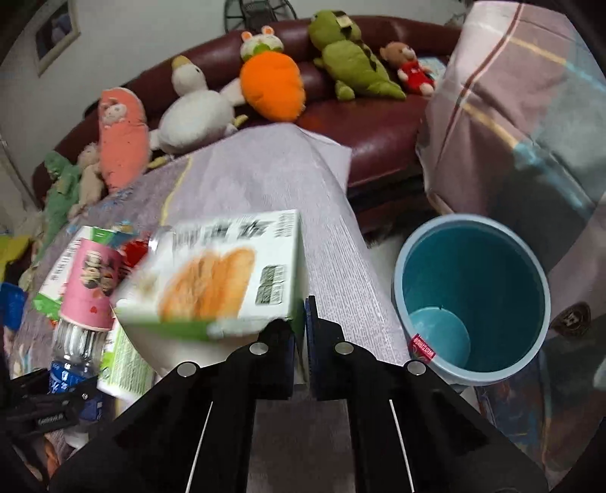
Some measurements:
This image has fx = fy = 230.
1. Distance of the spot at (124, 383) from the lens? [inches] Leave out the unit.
4.7
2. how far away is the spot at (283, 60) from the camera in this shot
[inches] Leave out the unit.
27.4
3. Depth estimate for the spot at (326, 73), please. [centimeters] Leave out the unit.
79.1
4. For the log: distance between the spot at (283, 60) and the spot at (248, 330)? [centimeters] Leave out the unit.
96.0
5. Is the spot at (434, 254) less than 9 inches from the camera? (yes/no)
No.
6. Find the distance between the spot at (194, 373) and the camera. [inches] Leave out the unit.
2.4
